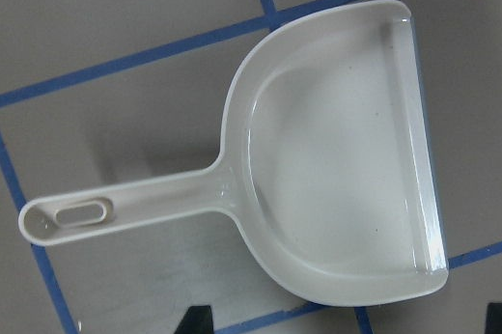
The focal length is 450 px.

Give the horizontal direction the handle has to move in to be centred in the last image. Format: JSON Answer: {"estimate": "right"}
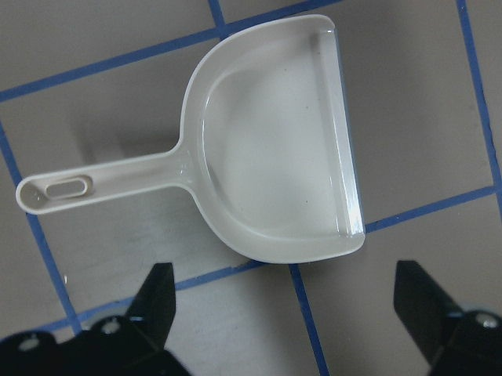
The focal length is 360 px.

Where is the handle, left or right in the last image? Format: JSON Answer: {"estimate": "left"}
